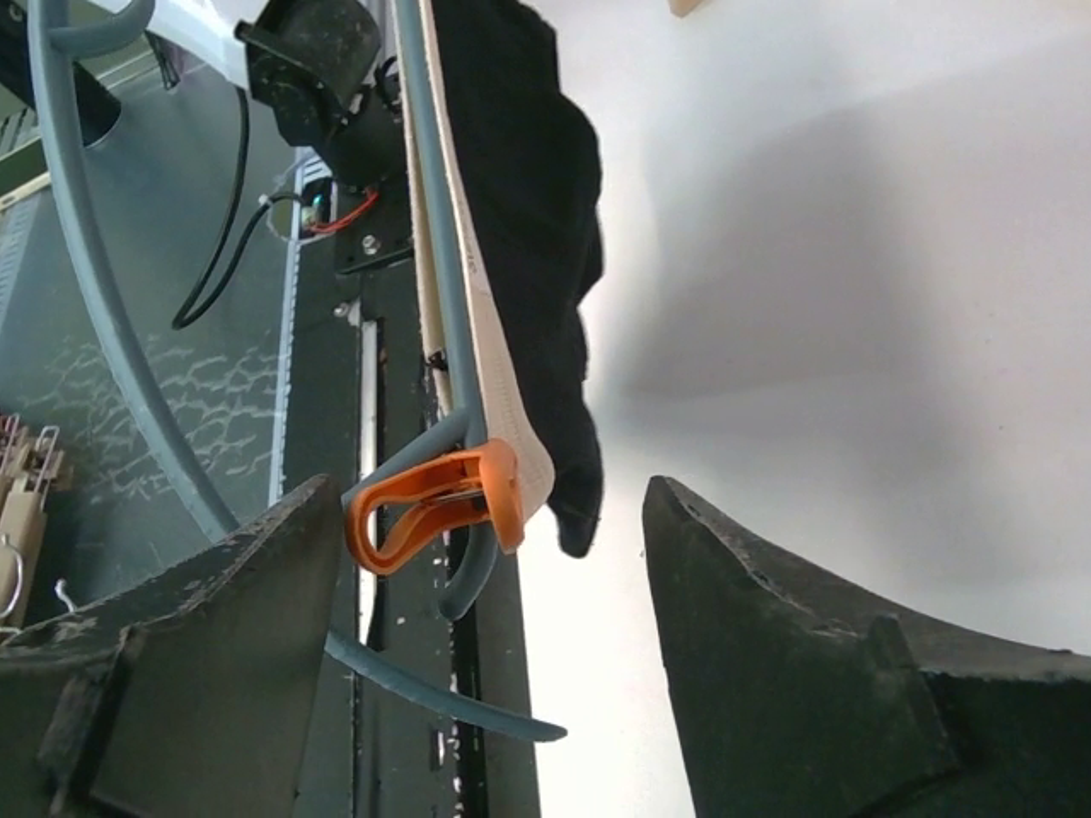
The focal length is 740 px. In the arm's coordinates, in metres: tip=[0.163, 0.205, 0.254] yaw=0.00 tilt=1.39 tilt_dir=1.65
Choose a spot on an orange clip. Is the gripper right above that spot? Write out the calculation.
Orange clip: pixel (461, 489)
Spot straight below the gripper: (492, 492)
Error right in the picture ≈ -0.005 m
Error up in the picture ≈ 0.001 m
Picture right, in the arm's axes = (cos(yaw), sin(yaw)) = (cos(0.00), sin(0.00)) = (1.000, 0.000)
Picture up, in the arm's axes = (-sin(yaw), cos(yaw)) = (0.000, 1.000)
Move = error right × picture right + error up × picture up = -0.005 × (1.000, 0.000) + 0.001 × (0.000, 1.000) = (-0.005, 0.001) m
Target = tip + move = (0.163, 0.205) + (-0.005, 0.001) = (0.158, 0.206) m
Length of the move = √((-0.005)² + 0.001²) = 0.005 m
Lined up (within 0.02 m)? 0.005 < 0.02, so yes
